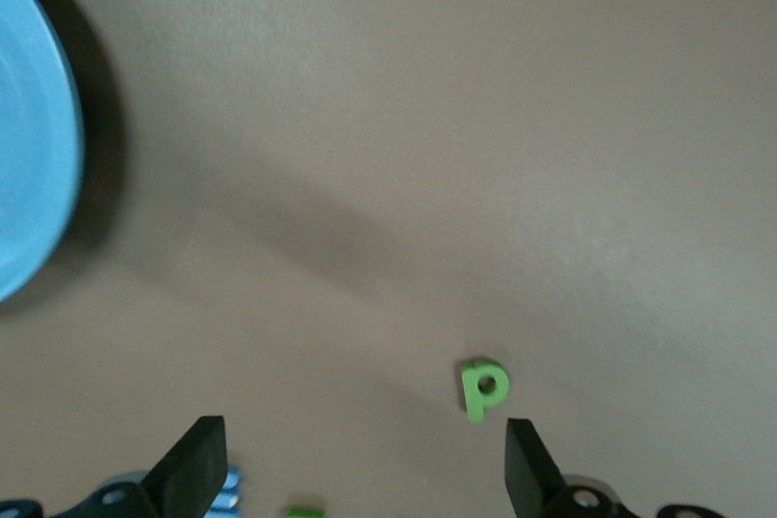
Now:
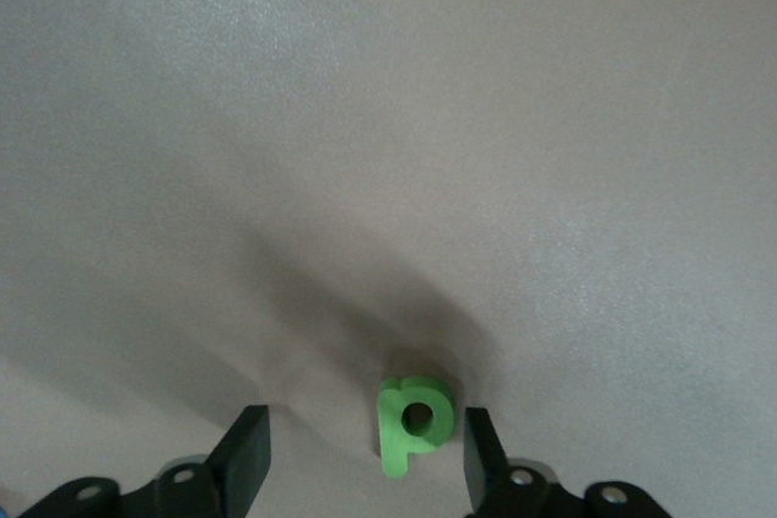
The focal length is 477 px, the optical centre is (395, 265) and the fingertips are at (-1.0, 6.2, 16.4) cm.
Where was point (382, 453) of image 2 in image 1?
[468, 408]
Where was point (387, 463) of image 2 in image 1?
[471, 414]
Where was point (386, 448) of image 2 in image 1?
[469, 405]
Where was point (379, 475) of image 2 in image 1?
[467, 422]
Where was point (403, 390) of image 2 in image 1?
[476, 368]
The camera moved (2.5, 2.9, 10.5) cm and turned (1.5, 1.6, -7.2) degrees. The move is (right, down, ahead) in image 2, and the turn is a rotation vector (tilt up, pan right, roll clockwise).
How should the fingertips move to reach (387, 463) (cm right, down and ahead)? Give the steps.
Same point in image 1: (471, 414)
Lens distortion: small
Without the rotation = (471, 414) rotated by (-1.5, -1.6, 7.2) degrees = (438, 435)
Shift in x = 438 − 387 = 51 px
Pixels from centre = 438 − 395 = 43 px
Depth = (focal length × move right − pixels from centre × move ahead) ÷ shift = (477 × 2.5 − 43 × 10.5) ÷ 51 = (1192.5 − 451.5) ÷ 51 = 741 ÷ 51 = 14.5 cm
Right of the camera = (x − centre x) × depth ÷ focal length = (387 − 395) × 14.5 ÷ 477 = -0.2 cm
Down from the camera = (y − centre y) × depth ÷ focal length = (463 − 265) × 14.5 ÷ 477 = 6.0 cm
From the fingertips = (right, down, depth) − fingertips = (-0.2, 6.0, 14.5) − (-1.0, 6.2, 16.4) = (0.8, -0.2, -1.9) cm
Between the fingers? yes
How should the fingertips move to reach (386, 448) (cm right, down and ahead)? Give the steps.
Same point in image 1: (469, 405)
Lens distortion: small
Without the rotation = (469, 405) rotated by (-1.5, -1.6, 7.2) degrees = (437, 426)
Shift in x = 437 − 386 = 51 px
Pixels from centre = 437 − 395 = 42 px
Depth = (focal length × move right − pixels from centre × move ahead) ÷ shift = (477 × 2.5 − 42 × 10.5) ÷ 51 = (1192.5 − 441) ÷ 51 = 751.5 ÷ 51 = 14.7 cm
Right of the camera = (x − centre x) × depth ÷ focal length = (386 − 395) × 14.7 ÷ 477 = -0.3 cm
Down from the camera = (y − centre y) × depth ÷ focal length = (448 − 265) × 14.7 ÷ 477 = 5.6 cm
From the fingertips = (right, down, depth) − fingertips = (-0.3, 5.6, 14.7) − (-1.0, 6.2, 16.4) = (0.7, -0.6, -1.7) cm
Between the fingers? yes
